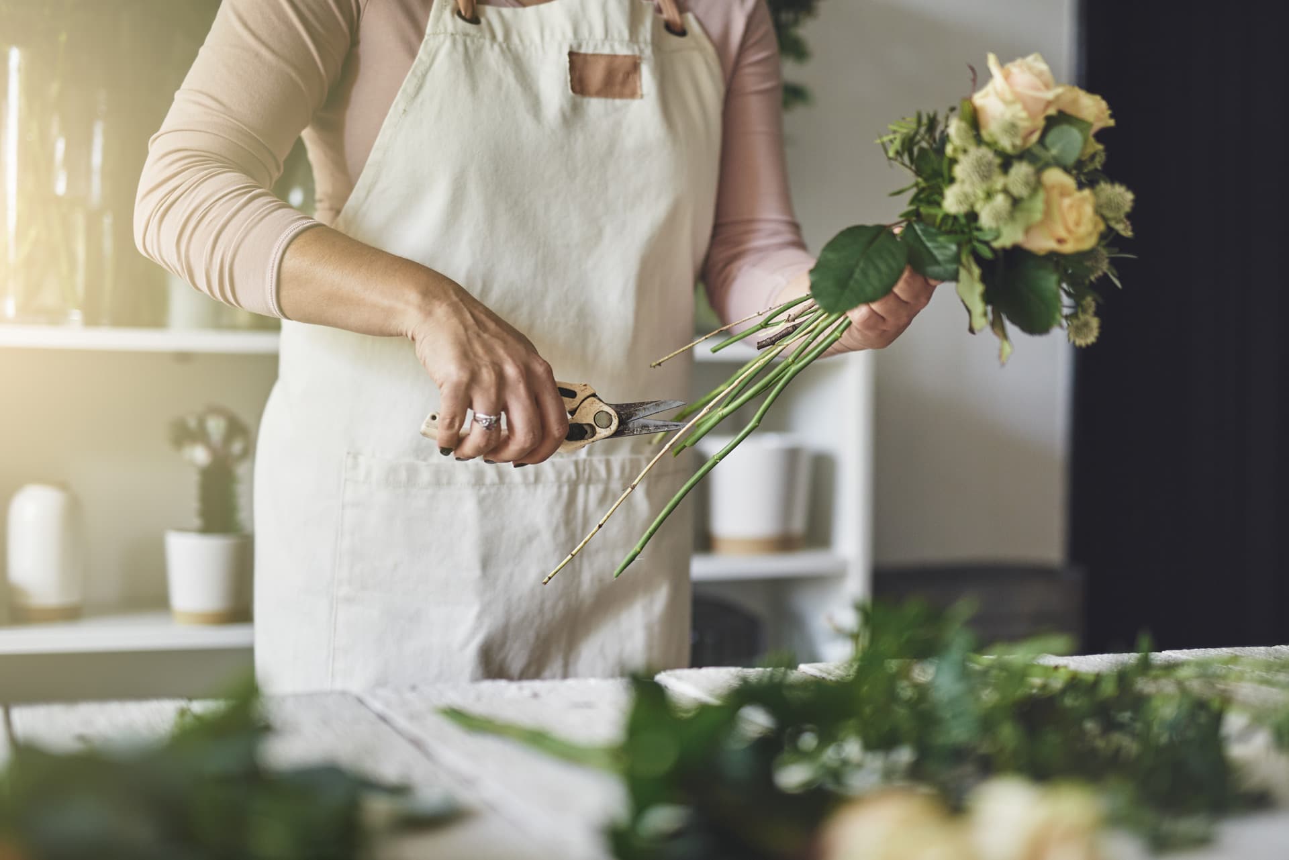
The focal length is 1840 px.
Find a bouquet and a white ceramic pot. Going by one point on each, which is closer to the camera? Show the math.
Bouquet: at (957, 229), depth ≈ 106.2 cm
White ceramic pot: at (758, 494), depth ≈ 205.1 cm
Compare the depths: 106.2 < 205.1
Answer: bouquet
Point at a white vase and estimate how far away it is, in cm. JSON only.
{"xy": [45, 553], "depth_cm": 186.0}
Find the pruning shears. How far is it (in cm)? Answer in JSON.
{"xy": [596, 418], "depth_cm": 125.4}
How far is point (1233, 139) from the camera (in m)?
2.549
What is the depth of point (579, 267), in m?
1.381
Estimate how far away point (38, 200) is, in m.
1.862
